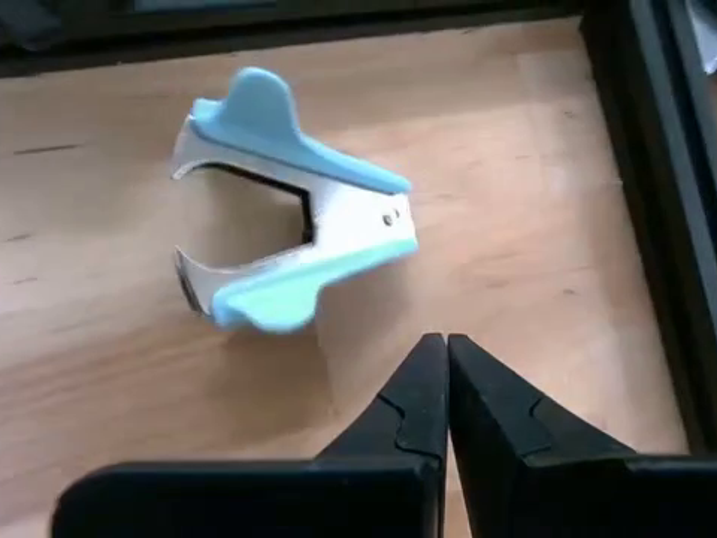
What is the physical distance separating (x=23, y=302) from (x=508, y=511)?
111 millimetres

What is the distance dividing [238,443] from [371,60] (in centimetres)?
10.5

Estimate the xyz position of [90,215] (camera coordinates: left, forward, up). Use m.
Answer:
(0.062, 0.119, 0.012)

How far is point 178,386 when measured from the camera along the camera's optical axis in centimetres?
11.9

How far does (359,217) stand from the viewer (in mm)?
105

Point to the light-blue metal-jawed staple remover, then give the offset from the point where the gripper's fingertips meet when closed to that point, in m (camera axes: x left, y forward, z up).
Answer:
[354, 212], offset (0.022, -0.002, 0.031)

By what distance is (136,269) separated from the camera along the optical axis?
0.120 meters

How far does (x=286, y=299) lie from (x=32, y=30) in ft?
0.232

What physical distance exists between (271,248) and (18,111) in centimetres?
6.4

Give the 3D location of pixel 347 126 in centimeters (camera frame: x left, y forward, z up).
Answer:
(0.3, 13.0, 3.8)

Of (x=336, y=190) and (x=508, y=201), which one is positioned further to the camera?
(x=508, y=201)

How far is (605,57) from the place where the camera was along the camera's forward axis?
139mm

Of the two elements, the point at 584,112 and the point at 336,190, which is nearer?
the point at 336,190

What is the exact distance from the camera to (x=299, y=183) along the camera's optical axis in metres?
0.103

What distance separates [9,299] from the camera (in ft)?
0.378

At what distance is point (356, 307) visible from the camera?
0.128 meters

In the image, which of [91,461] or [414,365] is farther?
[91,461]

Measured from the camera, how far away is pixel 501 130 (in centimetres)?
13.7
